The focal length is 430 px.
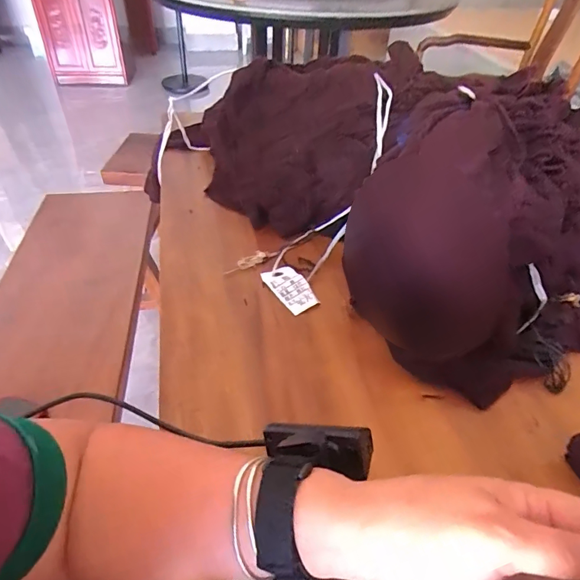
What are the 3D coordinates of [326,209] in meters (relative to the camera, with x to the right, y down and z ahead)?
(0.046, -0.100, 0.536)

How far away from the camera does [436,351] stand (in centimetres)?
41.4

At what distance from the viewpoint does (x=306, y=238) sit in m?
0.527

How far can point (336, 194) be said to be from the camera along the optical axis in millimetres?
537

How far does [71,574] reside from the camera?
0.271 m

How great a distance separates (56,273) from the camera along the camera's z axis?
0.933 metres

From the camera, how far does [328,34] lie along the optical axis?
1.751m

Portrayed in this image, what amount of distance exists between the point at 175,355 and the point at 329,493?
0.744 feet

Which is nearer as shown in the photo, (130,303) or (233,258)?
(233,258)

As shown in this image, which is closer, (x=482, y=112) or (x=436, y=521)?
(x=436, y=521)

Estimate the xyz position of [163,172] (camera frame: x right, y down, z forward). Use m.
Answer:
(-0.205, -0.190, 0.700)

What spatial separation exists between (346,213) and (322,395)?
0.230m

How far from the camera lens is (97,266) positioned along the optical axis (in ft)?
3.085

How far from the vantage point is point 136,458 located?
279 millimetres

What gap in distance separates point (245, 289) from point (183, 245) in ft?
0.361

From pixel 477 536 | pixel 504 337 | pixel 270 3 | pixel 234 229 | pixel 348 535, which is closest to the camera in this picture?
pixel 477 536

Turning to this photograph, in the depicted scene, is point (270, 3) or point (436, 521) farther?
point (270, 3)

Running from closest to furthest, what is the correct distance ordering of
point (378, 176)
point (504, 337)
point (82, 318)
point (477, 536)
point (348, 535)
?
point (477, 536) → point (348, 535) → point (504, 337) → point (378, 176) → point (82, 318)

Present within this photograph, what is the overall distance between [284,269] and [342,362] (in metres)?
0.139

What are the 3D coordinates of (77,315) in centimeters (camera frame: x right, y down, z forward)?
(-43.8, 5.3, 89.1)

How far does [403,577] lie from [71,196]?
117.2cm

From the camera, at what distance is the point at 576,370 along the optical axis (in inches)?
16.10

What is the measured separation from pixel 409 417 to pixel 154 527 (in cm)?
22.6
